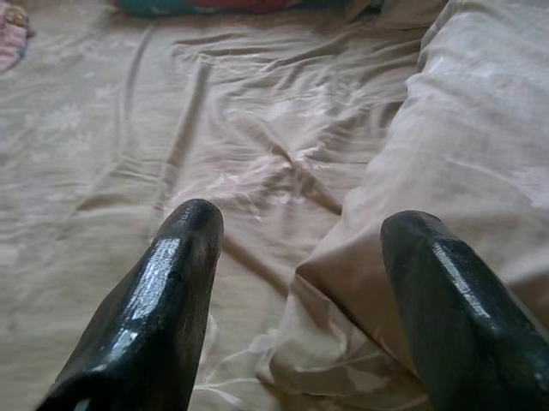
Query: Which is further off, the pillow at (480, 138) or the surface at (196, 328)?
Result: It's the pillow at (480, 138).
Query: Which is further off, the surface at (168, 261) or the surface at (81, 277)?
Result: It's the surface at (81, 277).
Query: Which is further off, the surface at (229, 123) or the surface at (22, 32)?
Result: It's the surface at (22, 32).
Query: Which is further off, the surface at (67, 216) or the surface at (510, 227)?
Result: It's the surface at (67, 216).
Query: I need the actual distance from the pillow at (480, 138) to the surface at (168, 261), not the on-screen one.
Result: About 28.9 cm.
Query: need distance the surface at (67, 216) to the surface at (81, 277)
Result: They're about 10.8 cm apart.
